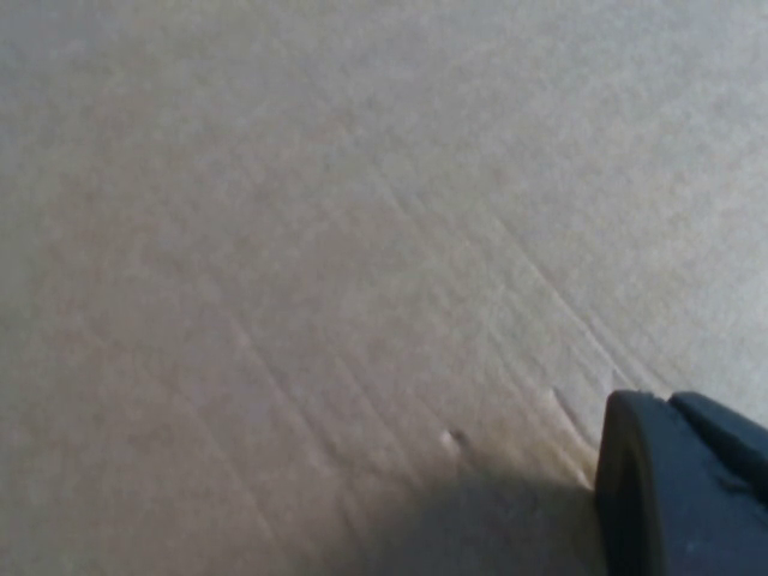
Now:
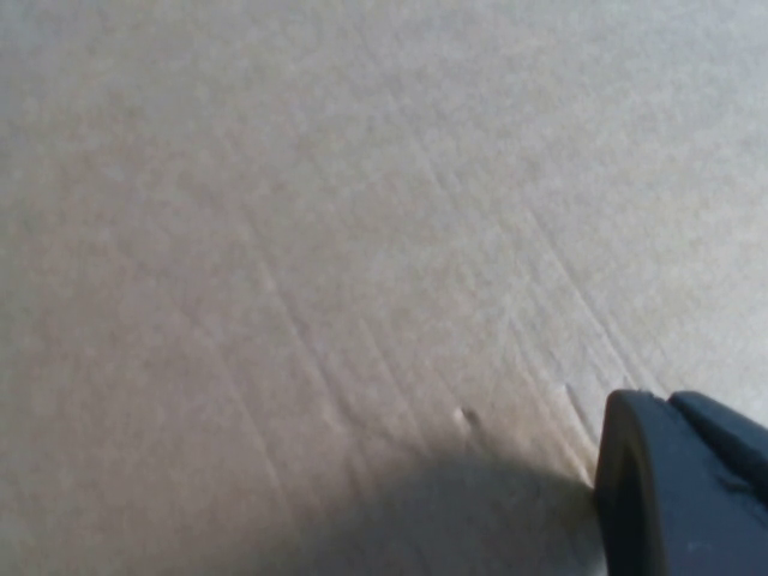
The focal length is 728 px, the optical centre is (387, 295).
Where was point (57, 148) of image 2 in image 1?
[24, 243]
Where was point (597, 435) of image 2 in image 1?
[592, 436]
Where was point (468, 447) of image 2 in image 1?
[459, 468]
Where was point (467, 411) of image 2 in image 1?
[454, 432]
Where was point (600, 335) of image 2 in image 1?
[584, 332]
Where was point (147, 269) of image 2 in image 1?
[122, 346]
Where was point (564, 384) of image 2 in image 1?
[551, 388]
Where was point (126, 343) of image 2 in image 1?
[110, 422]
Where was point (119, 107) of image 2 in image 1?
[79, 192]
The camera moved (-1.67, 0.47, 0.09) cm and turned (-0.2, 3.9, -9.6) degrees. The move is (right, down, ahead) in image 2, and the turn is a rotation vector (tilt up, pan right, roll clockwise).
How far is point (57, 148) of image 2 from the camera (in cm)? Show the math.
Same point in image 1: (24, 243)
Lens distortion: small
With the camera's turn undone = (24, 243) rotated by (0.2, -3.9, 9.6) degrees = (-25, 172)
Shift in x = -25 - 57 = -82 px
Pixels from centre = -25 - 387 = -412 px
Depth = (focal length × move right - pixels from centre × move ahead) / shift = (728 × (-1.67) - (-412) × 0.09) / (-82) = (-1215.76 - (-37.08)) / (-82) = -1178.68 / (-82) = 14.4 cm
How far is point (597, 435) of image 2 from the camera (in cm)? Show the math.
Same point in image 1: (592, 436)
Lens distortion: small
With the camera's turn undone = (592, 436) rotated by (0.2, -3.9, 9.6) degrees = (514, 459)
Shift in x = 514 - 597 = -83 px
Pixels from centre = 514 - 387 = 127 px
Depth = (focal length × move right - pixels from centre × move ahead) / shift = (728 × (-1.67) - 127 × 0.09) / (-83) = (-1215.76 - 11.43) / (-83) = -1227.19 / (-83) = 14.8 cm
